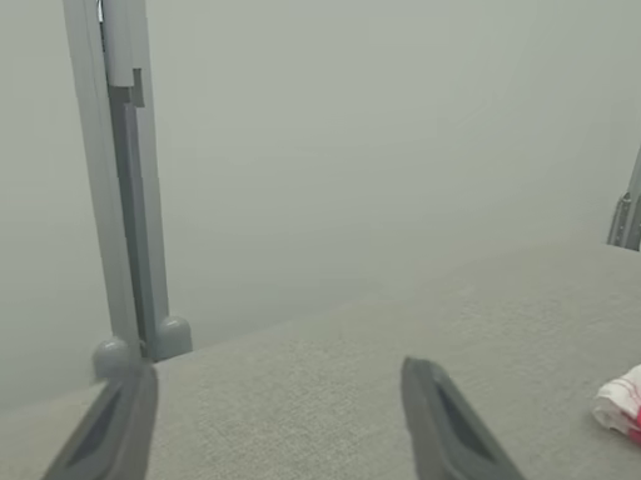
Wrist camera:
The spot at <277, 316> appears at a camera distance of 77 centimeters.
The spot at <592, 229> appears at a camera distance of 119 centimeters.
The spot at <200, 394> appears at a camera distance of 33 centimeters.
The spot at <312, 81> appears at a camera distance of 70 centimeters.
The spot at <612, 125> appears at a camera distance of 111 centimeters.
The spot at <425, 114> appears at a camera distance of 82 centimeters.
